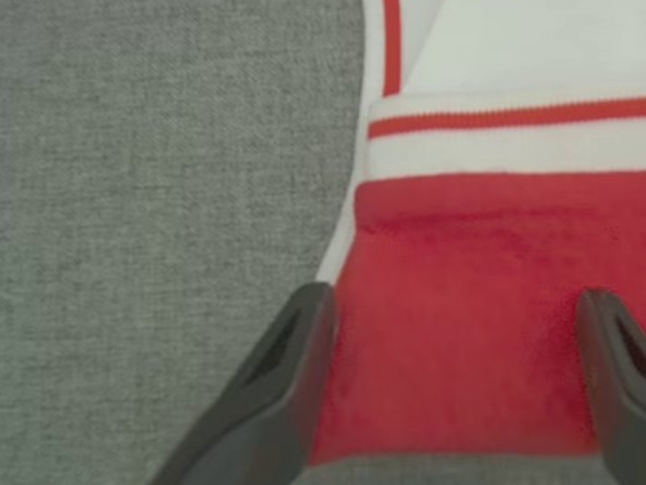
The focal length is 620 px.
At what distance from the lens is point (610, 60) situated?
0.378 feet

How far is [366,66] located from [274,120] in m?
0.02

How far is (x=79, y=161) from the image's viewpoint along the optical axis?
0.14 meters

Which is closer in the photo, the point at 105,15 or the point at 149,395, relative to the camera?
the point at 149,395

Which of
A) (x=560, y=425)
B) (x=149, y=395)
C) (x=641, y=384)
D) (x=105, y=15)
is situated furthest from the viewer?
(x=105, y=15)

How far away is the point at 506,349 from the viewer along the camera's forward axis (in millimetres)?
109

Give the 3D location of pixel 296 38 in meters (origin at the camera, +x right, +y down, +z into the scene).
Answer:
(-0.005, -0.044, 0.136)

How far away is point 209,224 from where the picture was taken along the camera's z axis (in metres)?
0.13

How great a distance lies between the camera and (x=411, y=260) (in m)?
0.12

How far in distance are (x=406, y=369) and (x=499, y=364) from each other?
17mm

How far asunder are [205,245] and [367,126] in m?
0.04

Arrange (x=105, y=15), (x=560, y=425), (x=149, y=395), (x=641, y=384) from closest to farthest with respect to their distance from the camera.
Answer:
(x=641, y=384), (x=560, y=425), (x=149, y=395), (x=105, y=15)

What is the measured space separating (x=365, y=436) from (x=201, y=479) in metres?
0.05

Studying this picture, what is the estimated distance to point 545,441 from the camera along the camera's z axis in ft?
0.34

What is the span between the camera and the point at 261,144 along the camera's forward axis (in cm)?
13.2

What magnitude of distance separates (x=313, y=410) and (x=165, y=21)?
0.10 m

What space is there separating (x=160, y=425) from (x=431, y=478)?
5.3 centimetres

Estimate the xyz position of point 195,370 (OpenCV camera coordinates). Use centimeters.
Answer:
(-2.4, 2.5, 12.4)

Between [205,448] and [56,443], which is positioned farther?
[56,443]

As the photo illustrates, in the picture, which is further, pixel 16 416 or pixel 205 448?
pixel 16 416

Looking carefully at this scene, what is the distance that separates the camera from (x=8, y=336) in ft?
0.44

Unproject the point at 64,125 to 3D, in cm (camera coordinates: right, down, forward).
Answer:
(-5.4, -2.5, 14.3)

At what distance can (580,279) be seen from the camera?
0.11 m
